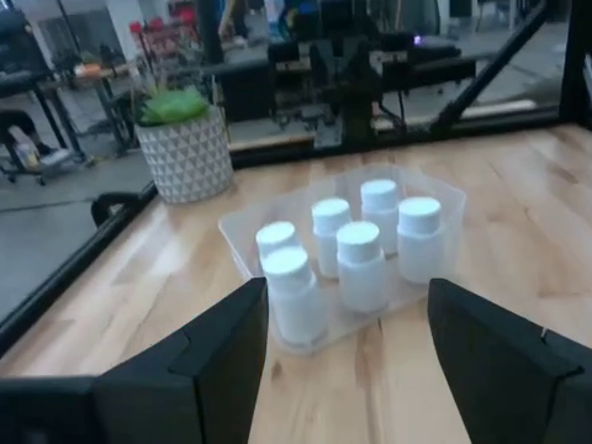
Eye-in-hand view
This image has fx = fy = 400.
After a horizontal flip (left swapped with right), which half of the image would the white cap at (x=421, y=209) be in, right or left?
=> Left
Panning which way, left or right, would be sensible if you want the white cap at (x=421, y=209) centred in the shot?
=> Right
